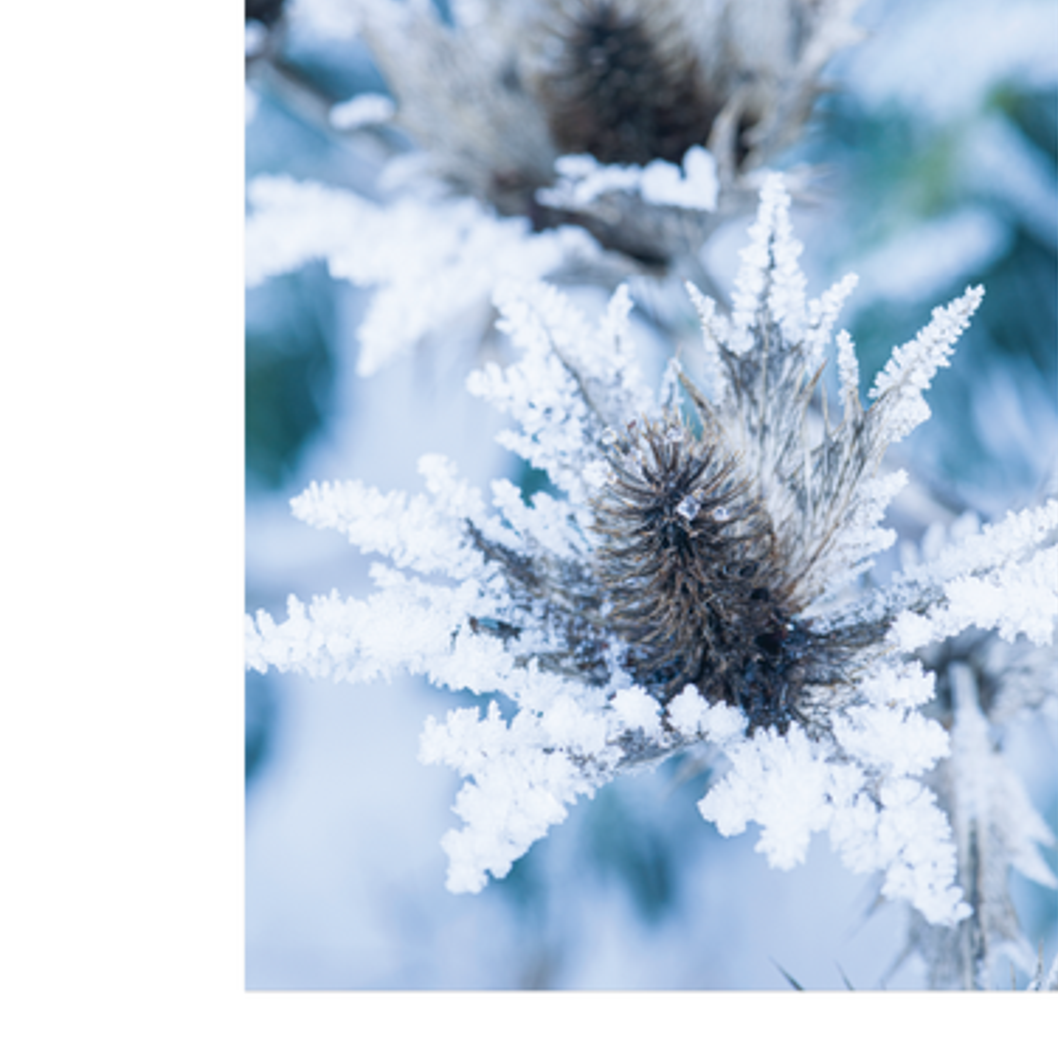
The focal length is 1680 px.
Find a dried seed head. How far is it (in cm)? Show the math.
Location: (696, 575)
Edges: (640, 431), (758, 724)
Size in the image = sqrt((758 - 640)^2 + (724 - 431)^2) = 316 px
Physical size ≈ 3.3 cm
Depth = focal length * physical size / size in the image = 1680 * 3.3 / 316 = 17.5 cm
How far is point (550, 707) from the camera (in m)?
0.185
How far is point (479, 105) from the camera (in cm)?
19.6
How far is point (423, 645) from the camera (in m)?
0.185
